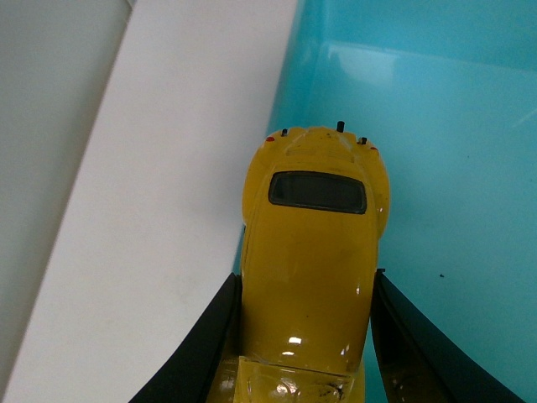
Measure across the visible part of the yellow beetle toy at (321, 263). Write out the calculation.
Real size ≈ 3.4 cm
Edge pixels: (241, 260), (376, 266)
Size in pixels = √((376 − 241)² + (266 − 260)²) = 135 px
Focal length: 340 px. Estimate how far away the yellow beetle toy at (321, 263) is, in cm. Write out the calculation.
Distance = focal length × real size / size in pixels = 340 × 3.4 / 135 = 8.6 cm
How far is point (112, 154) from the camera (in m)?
0.281
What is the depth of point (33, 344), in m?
0.249
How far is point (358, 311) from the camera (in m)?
0.082
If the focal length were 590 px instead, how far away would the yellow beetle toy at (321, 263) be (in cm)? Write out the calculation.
Distance = focal length × real size / size in pixels = 590 × 3.4 / 135 = 14.9 cm
